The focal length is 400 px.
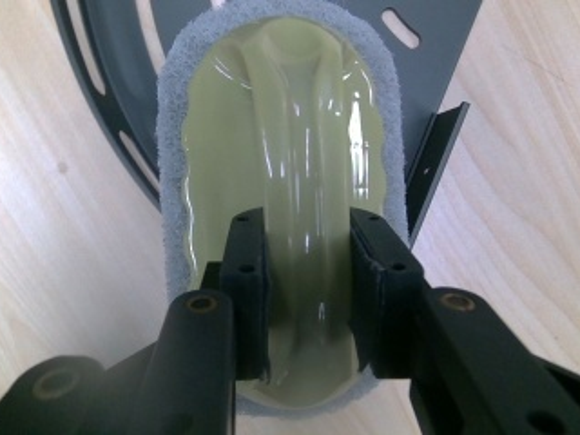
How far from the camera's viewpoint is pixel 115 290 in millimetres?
229

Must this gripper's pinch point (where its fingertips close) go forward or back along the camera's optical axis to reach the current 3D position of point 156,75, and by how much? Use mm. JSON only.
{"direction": "forward", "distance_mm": 98}

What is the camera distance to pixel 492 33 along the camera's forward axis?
0.698 feet

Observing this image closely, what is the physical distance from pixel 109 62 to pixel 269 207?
17.1 centimetres

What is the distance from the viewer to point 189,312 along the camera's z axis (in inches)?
2.67

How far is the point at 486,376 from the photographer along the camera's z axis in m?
0.06

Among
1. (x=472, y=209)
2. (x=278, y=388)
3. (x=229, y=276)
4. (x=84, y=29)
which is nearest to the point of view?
(x=229, y=276)

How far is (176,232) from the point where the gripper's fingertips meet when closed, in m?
0.04

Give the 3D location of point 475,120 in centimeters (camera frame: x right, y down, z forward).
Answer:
(10.1, -5.3, 21.9)

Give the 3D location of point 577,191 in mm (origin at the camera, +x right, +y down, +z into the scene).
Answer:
(159, -15, 225)

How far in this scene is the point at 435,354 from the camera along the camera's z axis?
67mm

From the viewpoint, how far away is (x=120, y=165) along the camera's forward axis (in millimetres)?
219

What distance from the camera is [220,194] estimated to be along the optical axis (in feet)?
0.36

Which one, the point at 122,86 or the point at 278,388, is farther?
the point at 122,86

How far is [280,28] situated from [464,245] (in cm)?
18.1

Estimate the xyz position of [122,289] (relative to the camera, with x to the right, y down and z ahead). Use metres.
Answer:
(-0.100, 0.043, 0.229)

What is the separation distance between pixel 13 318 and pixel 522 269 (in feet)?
1.00

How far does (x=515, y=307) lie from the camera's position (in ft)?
0.77

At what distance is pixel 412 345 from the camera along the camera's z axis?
8.0 cm

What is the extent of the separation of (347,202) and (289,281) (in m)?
0.02

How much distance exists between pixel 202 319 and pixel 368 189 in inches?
3.09

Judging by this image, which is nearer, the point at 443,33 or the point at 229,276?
the point at 229,276

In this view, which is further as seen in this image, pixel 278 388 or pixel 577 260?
pixel 577 260

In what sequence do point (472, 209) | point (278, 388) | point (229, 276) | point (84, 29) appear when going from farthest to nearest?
point (472, 209) > point (84, 29) > point (278, 388) > point (229, 276)

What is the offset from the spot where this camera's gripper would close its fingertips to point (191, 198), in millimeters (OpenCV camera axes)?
(-32, -12, 4)

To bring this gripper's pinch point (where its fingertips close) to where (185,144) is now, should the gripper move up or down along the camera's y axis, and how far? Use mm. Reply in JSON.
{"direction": "up", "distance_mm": 28}

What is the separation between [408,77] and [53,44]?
19.6cm
